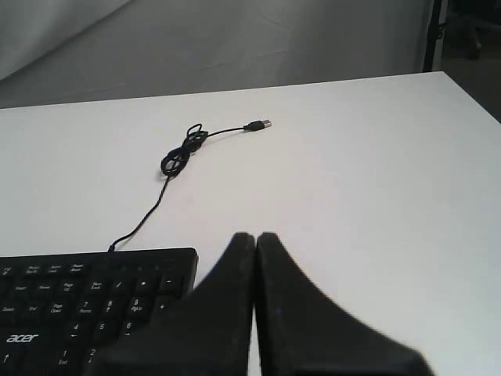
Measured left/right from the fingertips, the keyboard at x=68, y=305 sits 13 cm left.
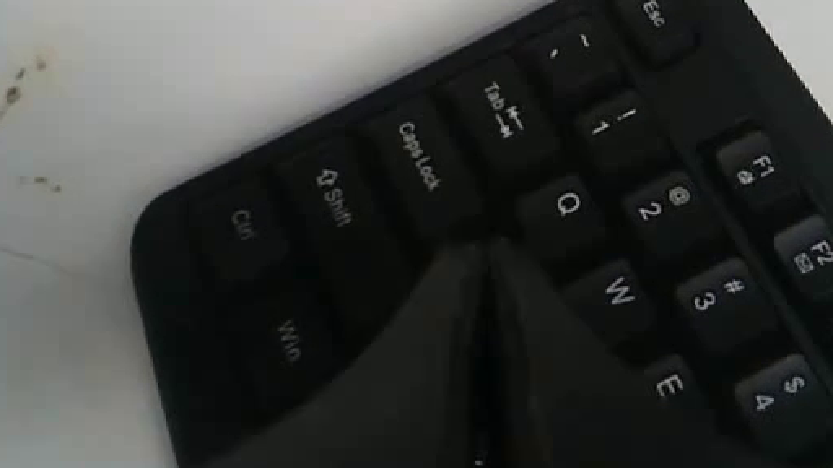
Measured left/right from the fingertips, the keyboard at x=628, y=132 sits 3 cm right.
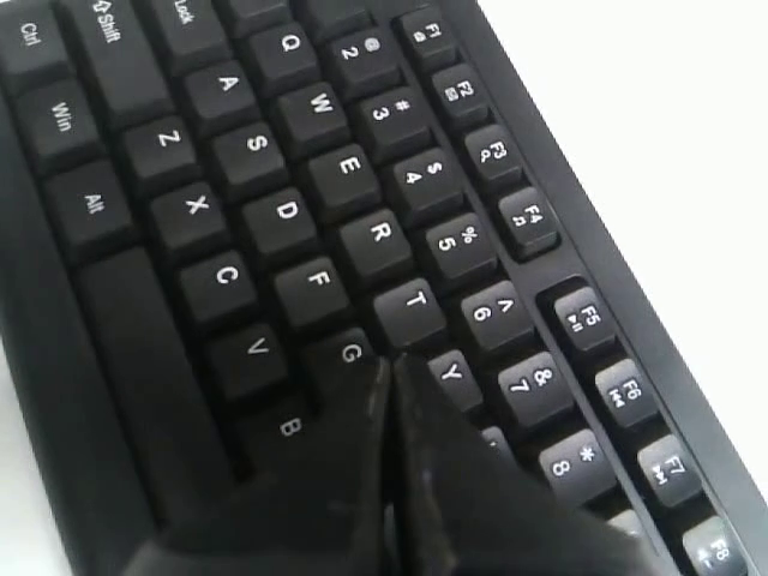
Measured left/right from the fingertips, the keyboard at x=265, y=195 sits 3 cm left.
